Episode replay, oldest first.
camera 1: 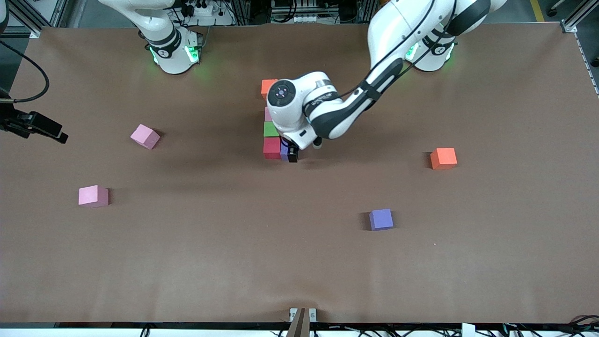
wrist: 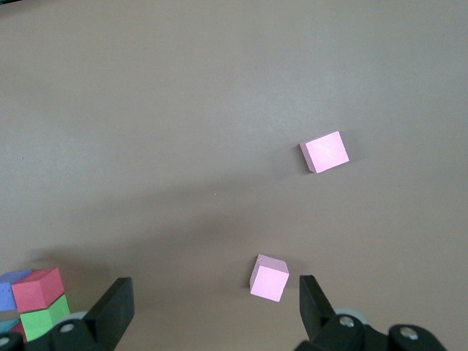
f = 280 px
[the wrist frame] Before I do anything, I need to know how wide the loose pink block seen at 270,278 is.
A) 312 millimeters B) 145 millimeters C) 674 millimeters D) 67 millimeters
D) 67 millimeters
